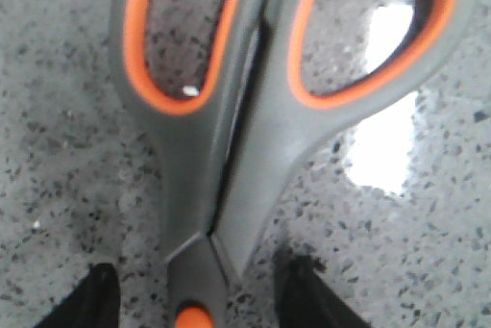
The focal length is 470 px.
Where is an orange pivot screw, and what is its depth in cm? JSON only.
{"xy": [194, 324], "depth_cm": 12.4}
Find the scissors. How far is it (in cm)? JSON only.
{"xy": [221, 145], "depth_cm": 11.7}
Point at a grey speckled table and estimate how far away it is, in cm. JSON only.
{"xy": [11, 145], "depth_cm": 13.1}
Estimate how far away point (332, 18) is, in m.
0.116
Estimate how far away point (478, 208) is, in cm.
11.8
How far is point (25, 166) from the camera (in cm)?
13.2
